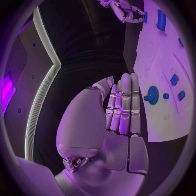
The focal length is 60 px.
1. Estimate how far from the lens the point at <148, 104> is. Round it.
0.20 m
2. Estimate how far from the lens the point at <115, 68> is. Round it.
0.91 m
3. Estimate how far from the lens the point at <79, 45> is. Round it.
1.04 m
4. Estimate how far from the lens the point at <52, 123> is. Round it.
0.79 m
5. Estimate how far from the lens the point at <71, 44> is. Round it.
1.03 m
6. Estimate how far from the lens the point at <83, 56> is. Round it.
1.21 m
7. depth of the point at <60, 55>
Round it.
1.27 m
